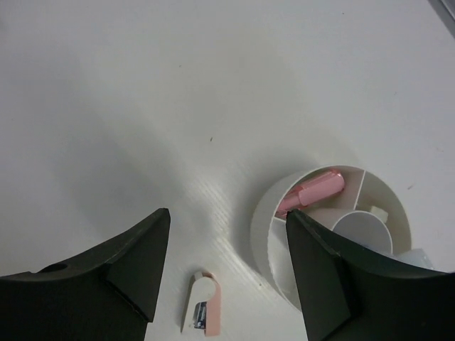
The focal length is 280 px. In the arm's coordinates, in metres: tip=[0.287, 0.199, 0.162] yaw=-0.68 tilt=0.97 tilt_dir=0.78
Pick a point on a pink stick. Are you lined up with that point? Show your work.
Pink stick: at (316, 189)
Going straight down, the gripper lands at: (203, 208)
Offset right in the image ≈ 0.108 m
Offset up in the image ≈ 0.019 m
Image right, in the arm's axes = (cos(yaw), sin(yaw)) = (cos(-0.68), sin(-0.68)) = (0.778, -0.629)
Image up, in the arm's axes = (-sin(yaw), cos(yaw)) = (0.629, 0.778)
Move = offset right × image right + offset up × image up = 0.108 × (0.778, -0.629) + 0.019 × (0.629, 0.778) = (0.096, -0.053) m
Goal = tip + move = (0.287, 0.199) + (0.096, -0.053) = (0.383, 0.146) m
Length of the move = √(0.096² + (-0.053)²) = 0.110 m
Lined up (within 0.02 m)? 0.110 ≥ 0.02, so no
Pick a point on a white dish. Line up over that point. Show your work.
White dish: at (264, 213)
Going straight down, the gripper lands at: (203, 208)
Offset right in the image ≈ 0.054 m
Offset up in the image ≈ -0.004 m
Image right, in the arm's axes = (cos(yaw), sin(yaw)) = (cos(-0.68), sin(-0.68)) = (0.778, -0.629)
Image up, in the arm's axes = (-sin(yaw), cos(yaw)) = (0.629, 0.778)
Move = offset right × image right + offset up × image up = 0.054 × (0.778, -0.629) + (-0.004) × (0.629, 0.778) = (0.039, -0.037) m
Goal = tip + move = (0.287, 0.199) + (0.039, -0.037) = (0.326, 0.162) m
Length of the move = √(0.039² + (-0.037)²) = 0.054 m
Lined up to begin with (within 0.02 m)? 0.054 ≥ 0.02, so no
